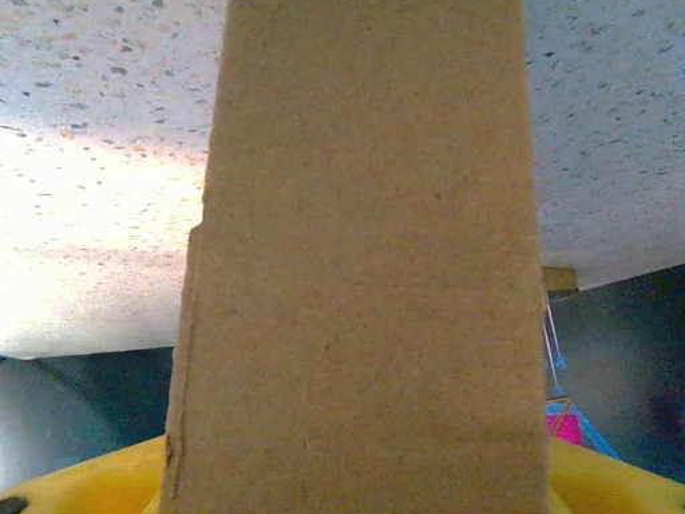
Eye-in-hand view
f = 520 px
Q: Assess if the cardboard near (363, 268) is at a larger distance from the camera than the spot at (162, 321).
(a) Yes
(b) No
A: b
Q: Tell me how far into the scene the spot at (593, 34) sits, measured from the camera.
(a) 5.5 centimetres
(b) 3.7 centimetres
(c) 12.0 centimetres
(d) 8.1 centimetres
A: c
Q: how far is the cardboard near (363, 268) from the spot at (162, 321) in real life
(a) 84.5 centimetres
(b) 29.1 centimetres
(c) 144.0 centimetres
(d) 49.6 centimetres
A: d
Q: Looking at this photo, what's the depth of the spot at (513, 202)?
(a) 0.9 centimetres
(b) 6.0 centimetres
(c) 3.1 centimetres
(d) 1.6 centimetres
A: b
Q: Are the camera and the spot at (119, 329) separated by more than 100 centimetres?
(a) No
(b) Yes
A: a
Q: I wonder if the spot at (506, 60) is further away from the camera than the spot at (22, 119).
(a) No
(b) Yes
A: a
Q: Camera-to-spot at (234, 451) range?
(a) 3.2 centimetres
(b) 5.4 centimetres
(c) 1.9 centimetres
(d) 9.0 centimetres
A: b
